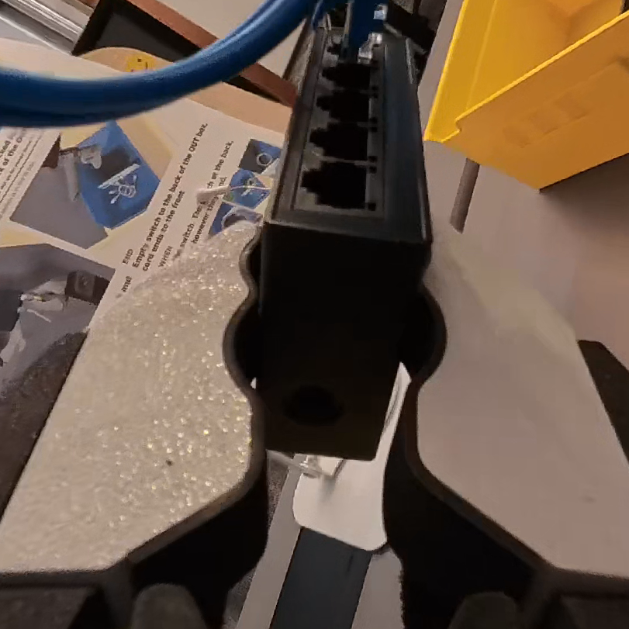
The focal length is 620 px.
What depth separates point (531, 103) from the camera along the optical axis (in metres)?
0.370

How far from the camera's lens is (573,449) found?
0.077 meters

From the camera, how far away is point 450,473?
7.4 centimetres

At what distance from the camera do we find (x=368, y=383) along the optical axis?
0.106m

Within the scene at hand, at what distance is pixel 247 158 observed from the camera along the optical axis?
1.508ft

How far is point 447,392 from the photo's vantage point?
85 millimetres

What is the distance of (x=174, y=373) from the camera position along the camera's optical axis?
0.088m

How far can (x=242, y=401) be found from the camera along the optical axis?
0.084 m

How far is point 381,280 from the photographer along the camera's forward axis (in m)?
0.092

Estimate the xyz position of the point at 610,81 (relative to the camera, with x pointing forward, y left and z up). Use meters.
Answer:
(0.338, -0.168, 0.134)

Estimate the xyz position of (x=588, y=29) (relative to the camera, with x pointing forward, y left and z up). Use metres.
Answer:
(0.494, -0.228, 0.239)
